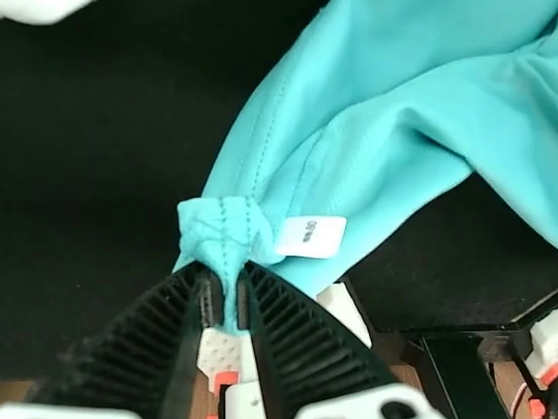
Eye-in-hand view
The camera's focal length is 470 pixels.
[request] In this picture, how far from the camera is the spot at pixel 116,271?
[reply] 235 millimeters.
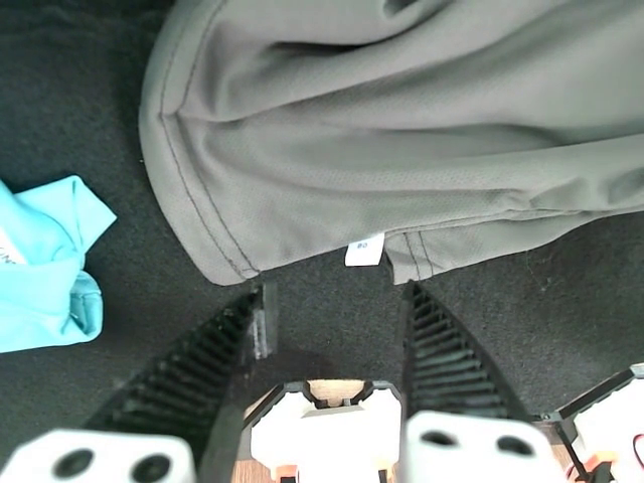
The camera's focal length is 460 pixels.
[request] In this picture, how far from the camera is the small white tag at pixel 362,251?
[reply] 193 millimeters.
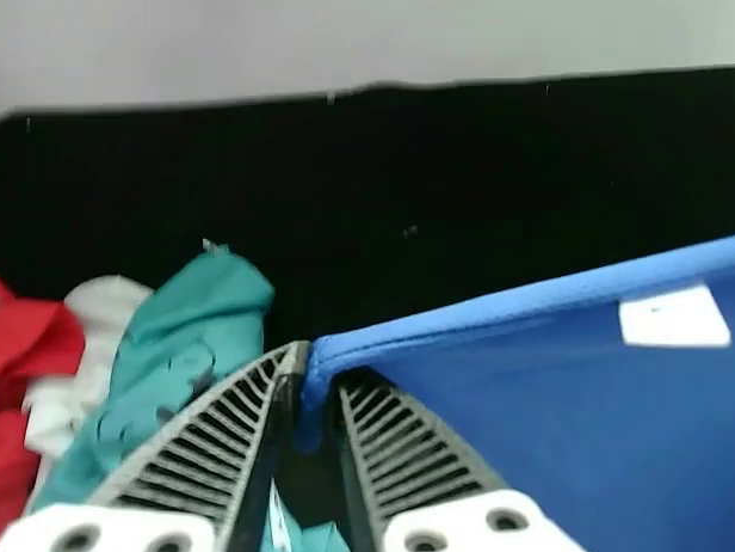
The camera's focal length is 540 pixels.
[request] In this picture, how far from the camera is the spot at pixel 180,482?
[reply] 85 millimeters.
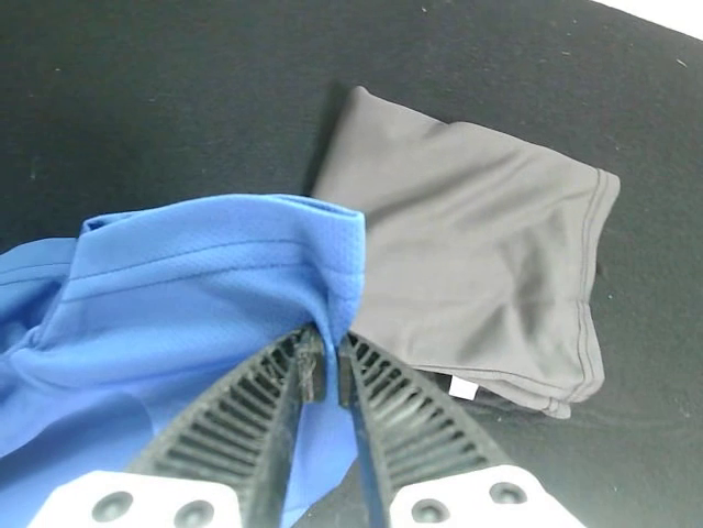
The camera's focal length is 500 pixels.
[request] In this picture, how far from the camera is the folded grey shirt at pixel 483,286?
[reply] 286 millimeters.
